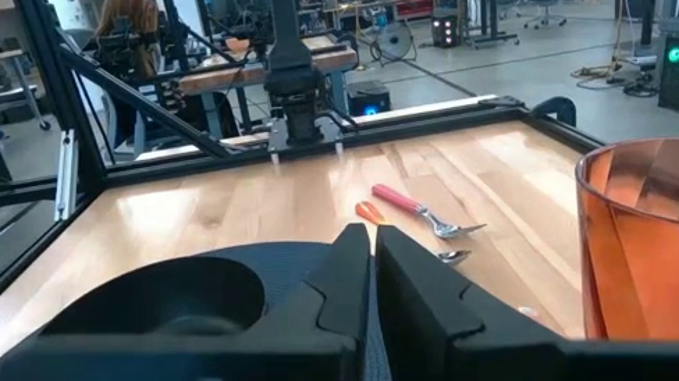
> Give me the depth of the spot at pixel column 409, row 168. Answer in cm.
67.7 centimetres
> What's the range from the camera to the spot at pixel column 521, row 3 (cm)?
484.6 centimetres
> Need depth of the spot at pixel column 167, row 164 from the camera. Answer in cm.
80.7 centimetres
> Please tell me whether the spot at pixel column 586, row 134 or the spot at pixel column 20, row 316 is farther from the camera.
the spot at pixel column 586, row 134
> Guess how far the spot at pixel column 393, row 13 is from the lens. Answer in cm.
472.1 centimetres
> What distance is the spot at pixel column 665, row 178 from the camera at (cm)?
21.6 centimetres
